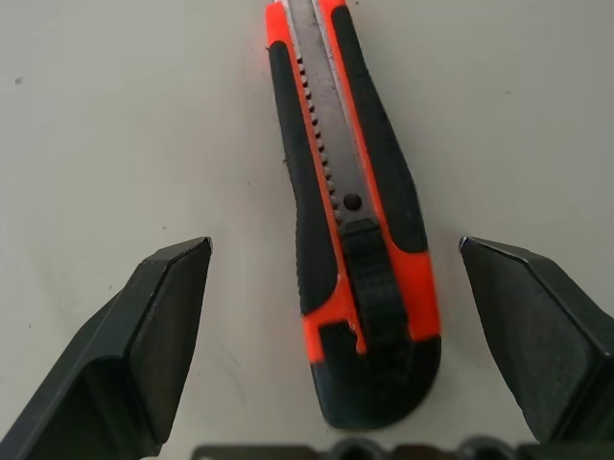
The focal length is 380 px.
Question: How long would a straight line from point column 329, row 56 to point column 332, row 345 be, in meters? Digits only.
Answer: 0.090

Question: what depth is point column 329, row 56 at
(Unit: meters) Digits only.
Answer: 0.123

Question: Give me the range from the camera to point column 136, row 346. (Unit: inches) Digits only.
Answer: 2.4

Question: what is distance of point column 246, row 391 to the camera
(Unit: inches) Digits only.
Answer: 4.3

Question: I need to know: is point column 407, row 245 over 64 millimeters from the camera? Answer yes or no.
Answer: yes

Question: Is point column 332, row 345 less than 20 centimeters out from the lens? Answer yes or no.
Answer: yes

